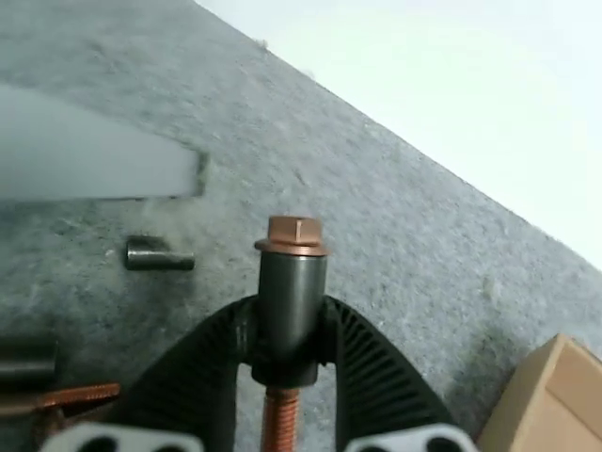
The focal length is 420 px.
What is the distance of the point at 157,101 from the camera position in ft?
1.024

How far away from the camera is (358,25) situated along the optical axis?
40.7cm

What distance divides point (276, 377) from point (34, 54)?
0.300 m

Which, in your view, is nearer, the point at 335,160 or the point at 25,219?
the point at 25,219

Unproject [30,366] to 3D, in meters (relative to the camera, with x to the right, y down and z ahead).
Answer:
(-0.104, 0.052, 0.156)

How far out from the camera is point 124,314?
19.6cm

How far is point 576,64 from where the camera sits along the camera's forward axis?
1.162 ft

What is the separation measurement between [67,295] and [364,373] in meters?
0.157

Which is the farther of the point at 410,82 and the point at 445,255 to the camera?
the point at 410,82

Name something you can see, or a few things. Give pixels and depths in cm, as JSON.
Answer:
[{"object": "assembly", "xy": [293, 282], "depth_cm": 10.9}]

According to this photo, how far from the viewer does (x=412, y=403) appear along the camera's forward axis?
8.2 centimetres

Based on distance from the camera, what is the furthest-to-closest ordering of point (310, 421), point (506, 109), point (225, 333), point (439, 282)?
1. point (506, 109)
2. point (439, 282)
3. point (310, 421)
4. point (225, 333)

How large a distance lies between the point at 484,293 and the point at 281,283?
25.4 cm

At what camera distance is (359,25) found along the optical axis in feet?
1.334

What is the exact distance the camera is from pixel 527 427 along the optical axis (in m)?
0.196

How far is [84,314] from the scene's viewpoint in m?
0.189

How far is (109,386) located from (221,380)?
0.362 feet

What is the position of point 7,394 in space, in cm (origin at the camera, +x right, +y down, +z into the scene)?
(-11.1, 6.1, 15.4)
